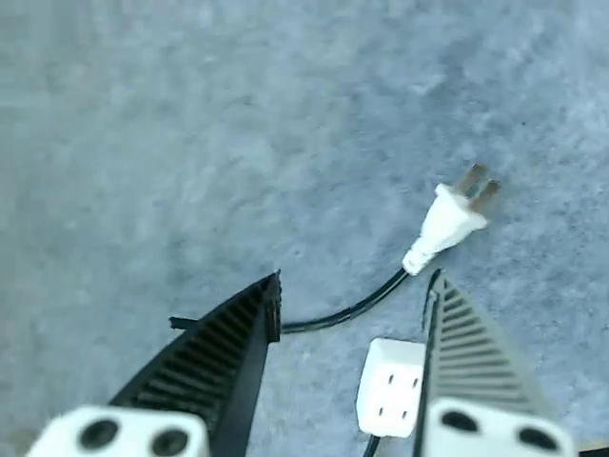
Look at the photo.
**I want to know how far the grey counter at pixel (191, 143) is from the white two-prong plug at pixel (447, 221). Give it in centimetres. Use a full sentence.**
The distance separating the grey counter at pixel (191, 143) and the white two-prong plug at pixel (447, 221) is roughly 10.6 centimetres.

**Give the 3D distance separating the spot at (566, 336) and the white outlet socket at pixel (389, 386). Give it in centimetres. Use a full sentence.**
The Euclidean distance from the spot at (566, 336) to the white outlet socket at pixel (389, 386) measures 8.9 centimetres.

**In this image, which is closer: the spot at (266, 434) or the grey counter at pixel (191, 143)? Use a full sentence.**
Between the grey counter at pixel (191, 143) and the spot at (266, 434), the nearer to the camera turns out to be the grey counter at pixel (191, 143).

